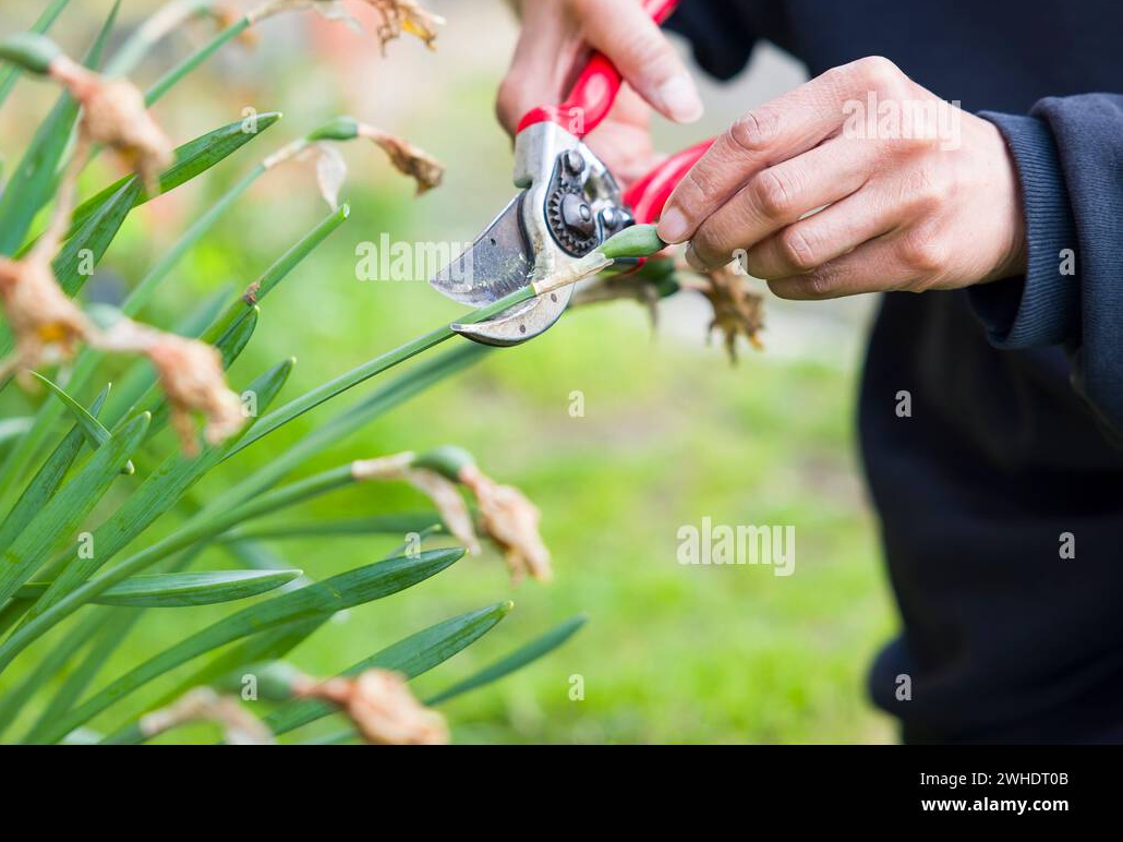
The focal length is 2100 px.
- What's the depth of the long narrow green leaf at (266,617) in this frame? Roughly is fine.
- 666 millimetres
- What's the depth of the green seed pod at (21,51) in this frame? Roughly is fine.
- 563 millimetres
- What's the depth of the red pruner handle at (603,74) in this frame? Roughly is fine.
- 873 millimetres
